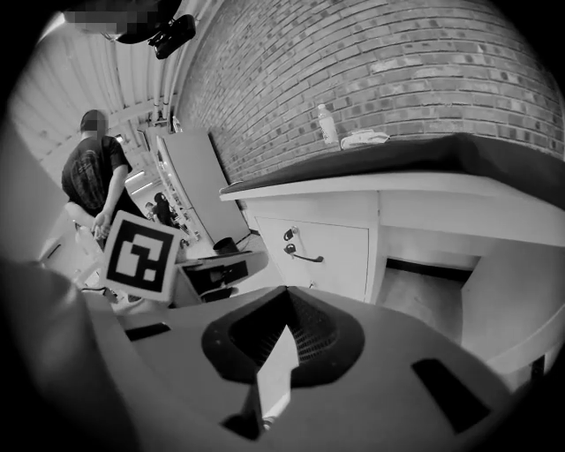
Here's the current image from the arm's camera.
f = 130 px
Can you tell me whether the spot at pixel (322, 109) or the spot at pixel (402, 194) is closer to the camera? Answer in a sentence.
Between the spot at pixel (402, 194) and the spot at pixel (322, 109), the nearer to the camera turns out to be the spot at pixel (402, 194).

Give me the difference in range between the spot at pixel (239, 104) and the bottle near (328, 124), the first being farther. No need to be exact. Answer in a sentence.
The distance from the camera to the spot at pixel (239, 104) exceeds that to the bottle near (328, 124) by 35 centimeters.

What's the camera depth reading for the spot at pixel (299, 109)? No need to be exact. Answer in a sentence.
The distance between the lens and the spot at pixel (299, 109) is 62 centimeters.

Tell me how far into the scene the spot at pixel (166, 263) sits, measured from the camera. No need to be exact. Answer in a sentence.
The distance from the camera to the spot at pixel (166, 263) comes out to 9 centimeters.

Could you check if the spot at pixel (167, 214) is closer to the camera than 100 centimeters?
No

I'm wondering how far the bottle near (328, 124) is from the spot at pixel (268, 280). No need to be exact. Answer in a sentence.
The estimated distance from the bottle near (328, 124) to the spot at pixel (268, 280) is 105 centimeters.

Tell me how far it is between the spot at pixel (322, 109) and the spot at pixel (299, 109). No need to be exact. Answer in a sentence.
The 3D distance between the spot at pixel (322, 109) and the spot at pixel (299, 109) comes to 23 centimeters.

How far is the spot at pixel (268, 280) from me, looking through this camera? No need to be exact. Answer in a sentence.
Measured from the camera, the spot at pixel (268, 280) is 99 centimeters away.

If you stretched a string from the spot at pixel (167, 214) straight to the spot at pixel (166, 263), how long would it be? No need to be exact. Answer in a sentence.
Going straight from the spot at pixel (167, 214) to the spot at pixel (166, 263) covers 295 centimeters.

